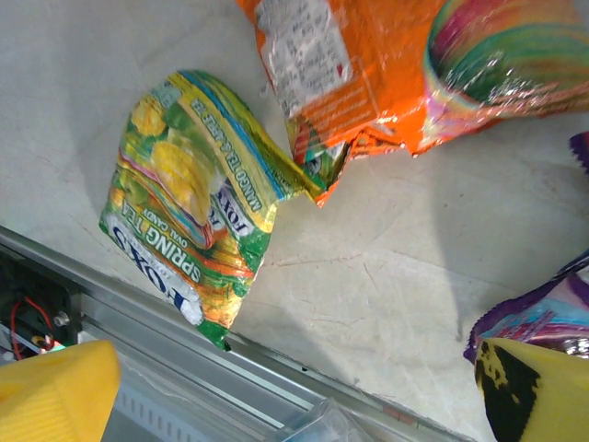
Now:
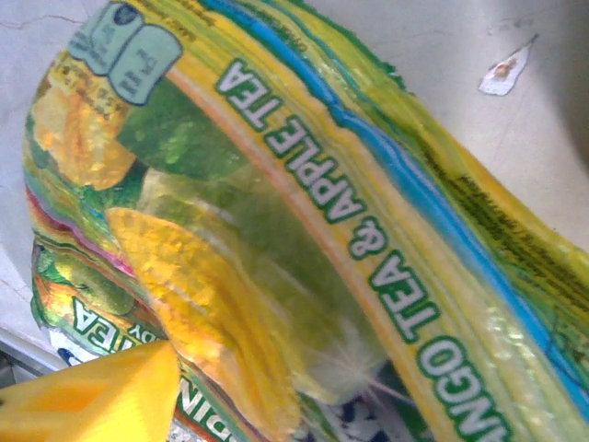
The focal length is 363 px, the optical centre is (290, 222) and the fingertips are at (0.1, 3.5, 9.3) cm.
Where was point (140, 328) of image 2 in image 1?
[147, 210]
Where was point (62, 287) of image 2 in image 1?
[120, 191]
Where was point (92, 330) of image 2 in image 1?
[128, 214]
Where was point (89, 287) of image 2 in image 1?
[130, 190]
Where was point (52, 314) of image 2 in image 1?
[114, 206]
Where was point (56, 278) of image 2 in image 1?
[119, 186]
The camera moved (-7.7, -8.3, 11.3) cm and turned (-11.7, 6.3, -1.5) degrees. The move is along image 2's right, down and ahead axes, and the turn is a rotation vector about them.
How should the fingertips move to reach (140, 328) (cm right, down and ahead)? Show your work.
Match in image 1: (147, 210)
Lens distortion: small
With the camera's turn undone = (147, 210) rotated by (11.7, -6.3, 1.5) degrees = (95, 127)
Shift in y = 127 - 328 = -201 px
Pixels from centre = 127 - 222 = -95 px
Depth = (focal length × move down - pixels from centre × move ahead) / shift = (363 × (-8.3) - (-95) × 11.3) / (-201) = (-3012.9 - (-1073.5)) / (-201) = -1939.4 / (-201) = 9.6 cm
Right of the camera = (x - centre x) × depth / focal length = (140 - 290) × 9.6 / 363 = -4.0 cm
Down from the camera = (y - centre y) × depth / focal length = (328 - 222) × 9.6 / 363 = 2.8 cm
Offset = (right, down, depth) - fingertips = (-4.0, 2.8, 9.6) - (0.1, 3.5, 9.3) = (-4.1, -0.7, 0.3) cm
Between the fingers? maybe
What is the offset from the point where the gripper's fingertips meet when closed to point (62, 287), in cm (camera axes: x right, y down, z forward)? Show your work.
Match in image 1: (120, 191)
Lens distortion: small
With the camera's turn undone = (120, 191) rotated by (11.7, -6.3, 1.5) degrees = (62, 104)
Shift in y = 104 - 287 = -183 px
Pixels from centre = 104 - 222 = -118 px
Depth = (focal length × move down - pixels from centre × move ahead) / shift = (363 × (-8.3) - (-118) × 11.3) / (-183) = (-3012.9 - (-1333.4)) / (-183) = -1679.5 / (-183) = 9.2 cm
Right of the camera = (x - centre x) × depth / focal length = (62 - 290) × 9.2 / 363 = -5.8 cm
Down from the camera = (y - centre y) × depth / focal length = (287 - 222) × 9.2 / 363 = 1.6 cm
Offset = (right, down, depth) - fingertips = (-5.8, 1.6, 9.2) - (0.1, 3.5, 9.3) = (-5.9, -1.9, -0.1) cm
Between the fingers? no
